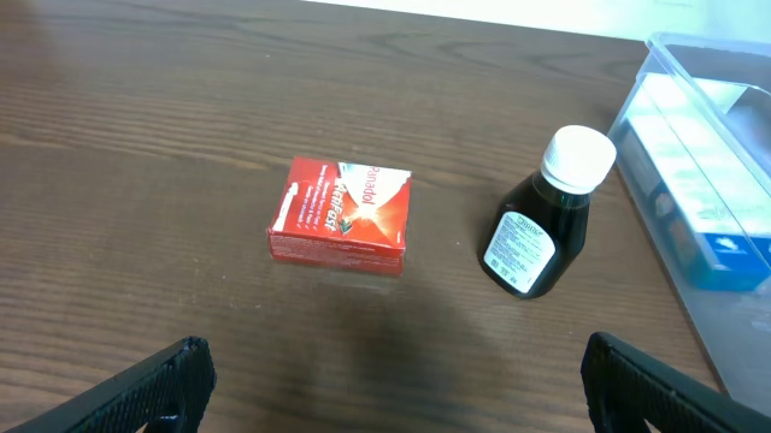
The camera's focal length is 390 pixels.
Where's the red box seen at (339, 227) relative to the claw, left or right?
left
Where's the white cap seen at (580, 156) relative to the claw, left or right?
right
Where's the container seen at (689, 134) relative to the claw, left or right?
right
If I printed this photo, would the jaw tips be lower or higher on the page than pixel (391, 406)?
higher
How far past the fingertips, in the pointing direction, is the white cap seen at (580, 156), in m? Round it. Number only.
0.11
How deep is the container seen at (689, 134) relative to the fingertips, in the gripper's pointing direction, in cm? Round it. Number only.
21
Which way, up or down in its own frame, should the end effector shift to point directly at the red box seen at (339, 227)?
down
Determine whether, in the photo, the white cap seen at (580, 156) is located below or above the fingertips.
above
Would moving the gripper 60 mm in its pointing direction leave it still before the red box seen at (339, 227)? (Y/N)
Y
